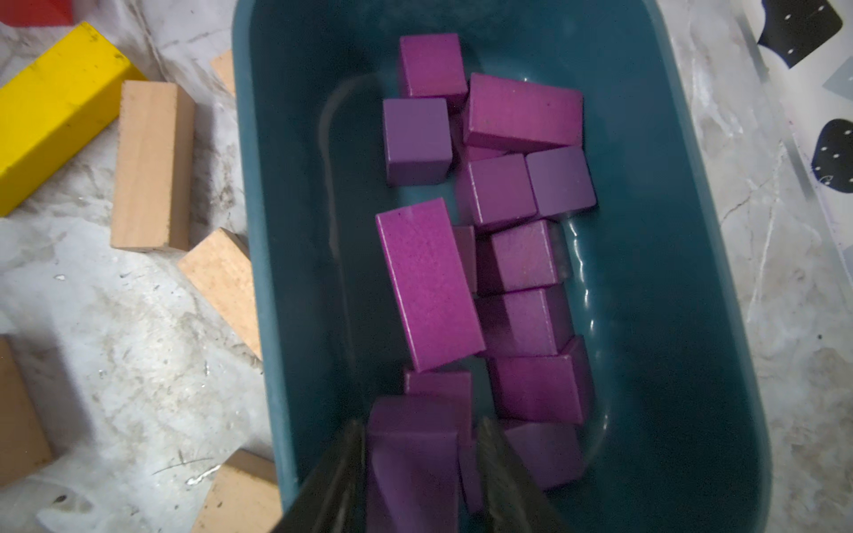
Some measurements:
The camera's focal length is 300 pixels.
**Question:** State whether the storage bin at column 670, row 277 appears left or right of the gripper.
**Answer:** Pretty sure it's right.

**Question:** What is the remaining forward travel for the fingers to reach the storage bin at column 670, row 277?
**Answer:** Looks like 0.053m.

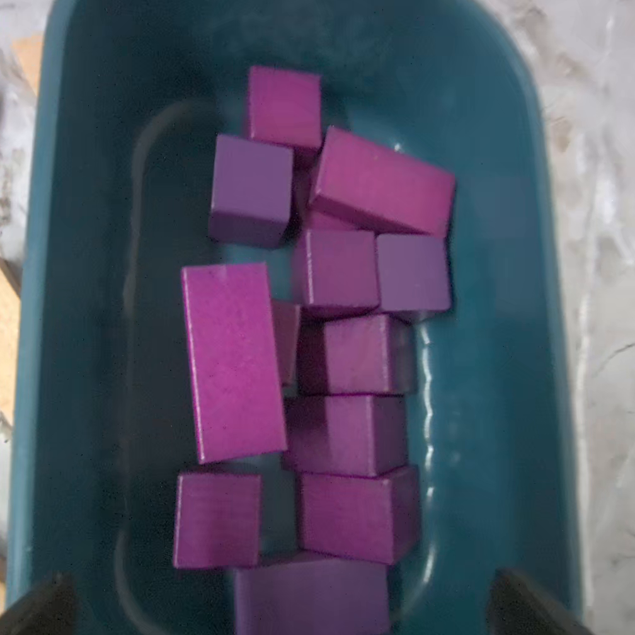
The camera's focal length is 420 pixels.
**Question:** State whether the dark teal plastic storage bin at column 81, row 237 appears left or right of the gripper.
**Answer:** Pretty sure it's left.

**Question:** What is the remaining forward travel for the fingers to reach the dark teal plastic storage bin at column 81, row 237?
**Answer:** Looks like 0.073m.

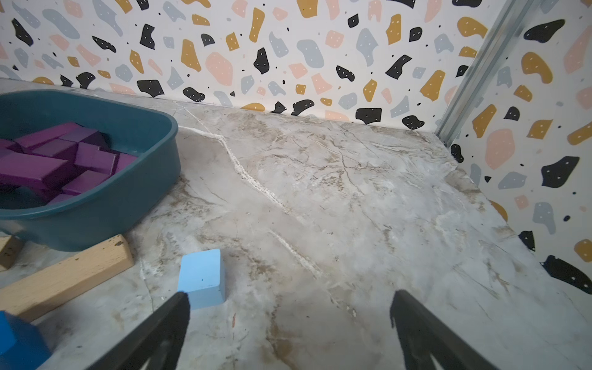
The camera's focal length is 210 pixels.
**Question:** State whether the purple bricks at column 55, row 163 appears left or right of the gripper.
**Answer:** Pretty sure it's left.

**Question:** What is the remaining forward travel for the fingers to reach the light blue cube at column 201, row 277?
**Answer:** Looks like 0.045m.

